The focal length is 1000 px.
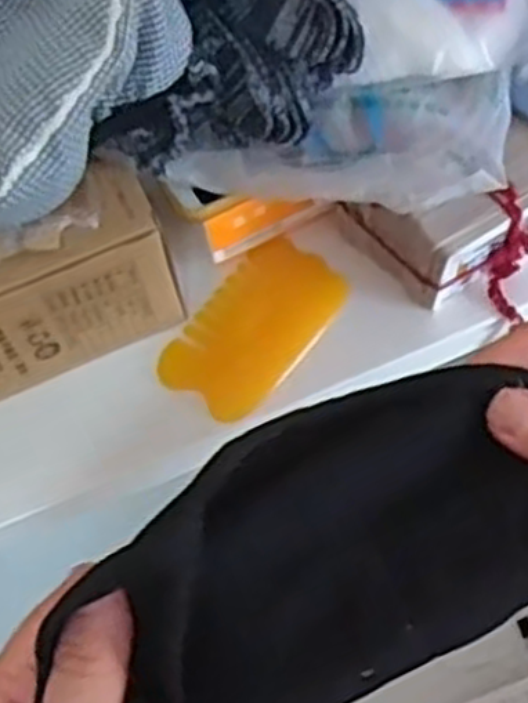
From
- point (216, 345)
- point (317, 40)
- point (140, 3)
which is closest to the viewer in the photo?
point (140, 3)

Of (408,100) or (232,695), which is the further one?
(408,100)

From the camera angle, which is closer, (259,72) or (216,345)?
(259,72)

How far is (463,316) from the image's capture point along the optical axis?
1.533 feet

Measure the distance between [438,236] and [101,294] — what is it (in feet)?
0.47

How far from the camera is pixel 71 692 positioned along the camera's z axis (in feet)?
0.93

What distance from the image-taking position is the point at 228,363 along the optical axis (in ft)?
1.50

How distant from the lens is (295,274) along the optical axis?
18.90 inches

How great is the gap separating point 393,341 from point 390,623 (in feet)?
0.64

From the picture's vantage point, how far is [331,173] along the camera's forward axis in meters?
0.41

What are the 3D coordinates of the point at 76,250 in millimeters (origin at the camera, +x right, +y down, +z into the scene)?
(-74, -40, 399)

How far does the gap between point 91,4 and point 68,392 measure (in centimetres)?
26.3

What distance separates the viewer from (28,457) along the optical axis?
0.56 meters

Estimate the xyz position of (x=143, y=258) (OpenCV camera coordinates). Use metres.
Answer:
(-0.050, -0.039, 0.420)

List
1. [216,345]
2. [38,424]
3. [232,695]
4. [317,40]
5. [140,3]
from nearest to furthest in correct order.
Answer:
[232,695]
[140,3]
[317,40]
[216,345]
[38,424]

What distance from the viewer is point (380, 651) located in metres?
0.29

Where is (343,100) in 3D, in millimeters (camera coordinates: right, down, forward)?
(33, -105, 413)

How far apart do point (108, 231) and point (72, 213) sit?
2.1 cm

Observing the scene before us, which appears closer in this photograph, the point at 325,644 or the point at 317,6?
the point at 325,644

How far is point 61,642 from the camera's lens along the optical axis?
29.3 centimetres

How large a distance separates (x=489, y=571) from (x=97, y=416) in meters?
0.31

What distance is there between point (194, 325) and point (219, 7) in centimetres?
15.0

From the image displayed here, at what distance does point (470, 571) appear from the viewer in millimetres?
305
